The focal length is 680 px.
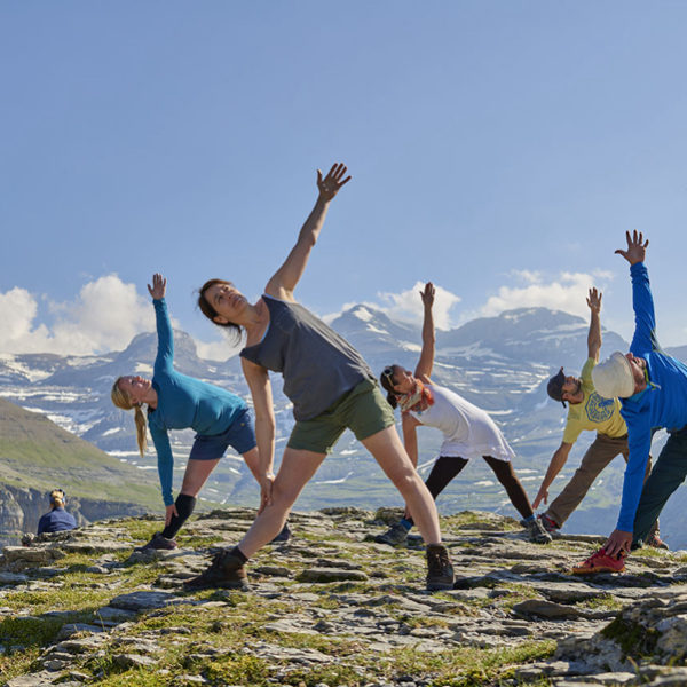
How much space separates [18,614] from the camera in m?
8.74

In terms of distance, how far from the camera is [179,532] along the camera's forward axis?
54.7 feet

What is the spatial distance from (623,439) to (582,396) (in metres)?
1.70

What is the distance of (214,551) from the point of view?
43.9 ft

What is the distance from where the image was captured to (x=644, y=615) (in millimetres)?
4910

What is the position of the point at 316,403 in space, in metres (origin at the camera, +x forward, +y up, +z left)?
(8.02, -0.71, 0.32)

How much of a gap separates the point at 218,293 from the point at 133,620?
3.90 meters

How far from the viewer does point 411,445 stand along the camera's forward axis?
1377 cm

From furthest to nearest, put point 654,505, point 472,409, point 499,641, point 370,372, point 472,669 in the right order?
point 472,409 > point 654,505 > point 370,372 > point 499,641 > point 472,669

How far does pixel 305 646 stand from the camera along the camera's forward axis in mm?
6156

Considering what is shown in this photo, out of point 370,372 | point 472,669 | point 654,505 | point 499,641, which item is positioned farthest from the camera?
point 654,505

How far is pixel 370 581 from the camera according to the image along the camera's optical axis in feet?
31.7

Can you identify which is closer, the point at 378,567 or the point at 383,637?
the point at 383,637

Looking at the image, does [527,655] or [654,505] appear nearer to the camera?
[527,655]

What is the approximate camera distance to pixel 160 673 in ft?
18.3

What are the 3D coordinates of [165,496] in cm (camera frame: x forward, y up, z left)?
(1296, -293, 341)

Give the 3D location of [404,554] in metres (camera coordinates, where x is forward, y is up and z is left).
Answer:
(13.09, -4.09, -1.19)

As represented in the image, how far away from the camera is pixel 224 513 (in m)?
21.9

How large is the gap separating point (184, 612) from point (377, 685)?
124 inches

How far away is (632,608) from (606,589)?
4308mm

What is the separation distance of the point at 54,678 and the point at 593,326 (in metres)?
12.6

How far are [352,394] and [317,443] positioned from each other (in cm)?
80

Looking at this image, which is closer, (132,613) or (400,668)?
(400,668)
